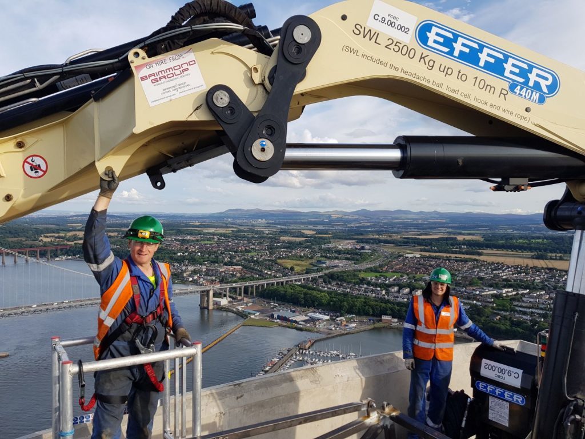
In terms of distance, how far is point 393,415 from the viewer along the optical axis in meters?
2.45

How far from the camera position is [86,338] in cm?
218

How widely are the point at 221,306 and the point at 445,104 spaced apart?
2439 centimetres

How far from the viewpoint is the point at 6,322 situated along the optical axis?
68.8 feet

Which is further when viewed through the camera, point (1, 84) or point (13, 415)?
point (13, 415)

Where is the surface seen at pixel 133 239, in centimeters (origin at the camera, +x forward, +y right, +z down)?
(212, -83, 10)

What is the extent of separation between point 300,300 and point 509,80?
83.0ft

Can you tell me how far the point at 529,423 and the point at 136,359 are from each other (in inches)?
96.7

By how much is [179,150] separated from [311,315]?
71.4ft

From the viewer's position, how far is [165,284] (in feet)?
7.26

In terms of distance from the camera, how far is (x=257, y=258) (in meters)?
39.8

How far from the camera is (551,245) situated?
31000 millimetres

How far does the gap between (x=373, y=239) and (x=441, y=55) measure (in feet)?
186

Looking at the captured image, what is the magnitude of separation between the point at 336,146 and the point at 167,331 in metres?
1.40

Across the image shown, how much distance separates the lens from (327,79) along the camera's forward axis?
175cm

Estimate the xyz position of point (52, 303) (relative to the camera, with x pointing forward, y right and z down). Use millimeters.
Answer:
(21844, -12838, 4514)

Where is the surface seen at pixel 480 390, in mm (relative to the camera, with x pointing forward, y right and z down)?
(2912, 1340, 1218)

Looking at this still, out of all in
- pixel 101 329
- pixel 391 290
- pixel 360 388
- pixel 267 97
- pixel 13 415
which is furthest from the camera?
pixel 391 290

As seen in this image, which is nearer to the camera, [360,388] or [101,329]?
[101,329]

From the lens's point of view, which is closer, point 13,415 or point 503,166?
point 503,166

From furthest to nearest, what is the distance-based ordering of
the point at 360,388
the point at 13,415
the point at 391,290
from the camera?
the point at 391,290
the point at 13,415
the point at 360,388

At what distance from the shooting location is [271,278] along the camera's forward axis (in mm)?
31078

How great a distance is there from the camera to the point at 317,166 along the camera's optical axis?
1.96 m
